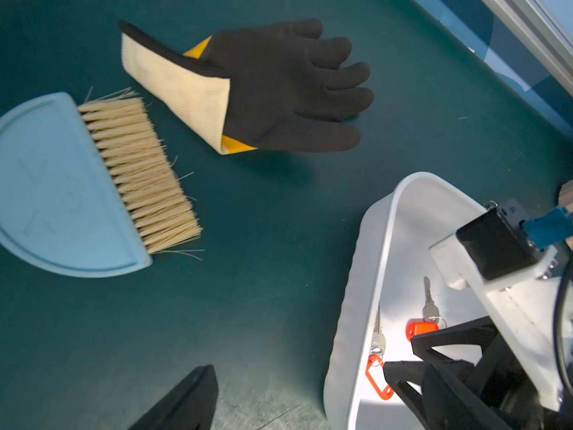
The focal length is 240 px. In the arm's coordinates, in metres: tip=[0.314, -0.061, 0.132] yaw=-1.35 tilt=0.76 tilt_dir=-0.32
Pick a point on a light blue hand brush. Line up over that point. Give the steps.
Light blue hand brush: at (86, 205)
Where the gripper would land: (258, 315)
Error right in the picture ≈ -0.116 m
Error up in the picture ≈ 0.075 m
Picture right, in the arm's axes = (cos(yaw), sin(yaw)) = (cos(-1.35), sin(-1.35)) = (0.219, -0.976)
Picture up, in the arm's axes = (-sin(yaw), cos(yaw)) = (0.976, 0.219)
Move = error right · picture right + error up · picture up = -0.116 · (0.219, -0.976) + 0.075 · (0.976, 0.219) = (0.048, 0.130) m
Target = tip + move = (0.314, -0.061) + (0.048, 0.130) = (0.362, 0.069) m
Length of the move = √(0.048² + 0.130²) = 0.139 m
Lined up already (within 0.02 m)? 0.139 ≥ 0.02, so no
